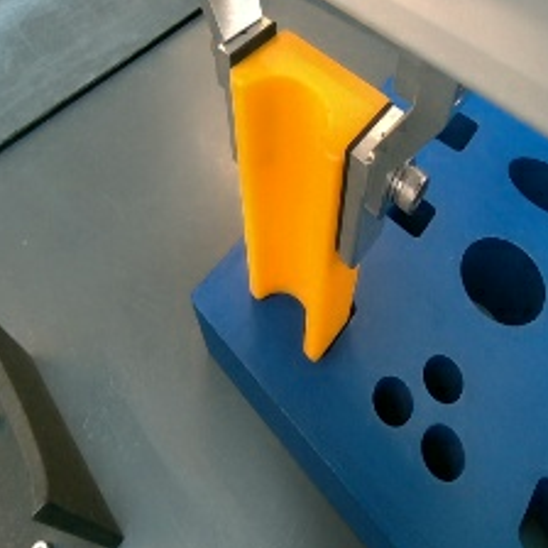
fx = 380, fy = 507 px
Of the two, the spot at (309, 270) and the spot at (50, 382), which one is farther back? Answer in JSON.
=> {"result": "spot at (50, 382)"}
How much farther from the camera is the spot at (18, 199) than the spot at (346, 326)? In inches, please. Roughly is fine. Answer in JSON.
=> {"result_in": 5}
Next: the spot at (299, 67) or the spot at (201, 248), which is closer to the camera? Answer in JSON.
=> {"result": "spot at (299, 67)"}
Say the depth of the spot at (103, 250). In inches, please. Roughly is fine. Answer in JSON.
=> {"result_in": 12}
